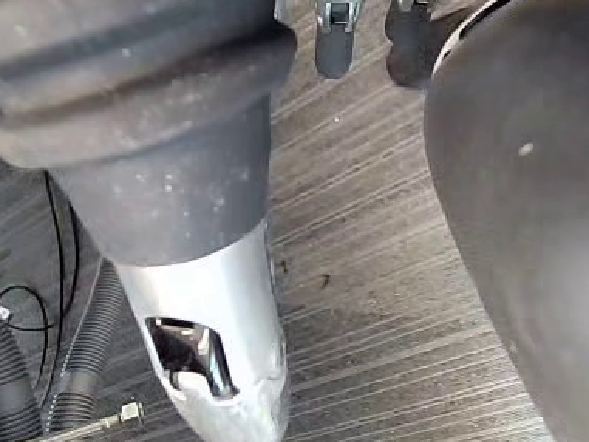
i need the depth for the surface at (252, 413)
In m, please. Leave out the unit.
0.087
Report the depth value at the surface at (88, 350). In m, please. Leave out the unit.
0.499
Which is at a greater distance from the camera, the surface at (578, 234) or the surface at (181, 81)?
surface at (578, 234)
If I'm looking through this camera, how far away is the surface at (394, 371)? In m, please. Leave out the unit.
0.679
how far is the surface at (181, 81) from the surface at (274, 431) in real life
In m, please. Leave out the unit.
0.075
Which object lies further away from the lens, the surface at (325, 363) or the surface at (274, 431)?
surface at (325, 363)
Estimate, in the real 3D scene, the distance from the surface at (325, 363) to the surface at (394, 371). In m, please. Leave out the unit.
0.096
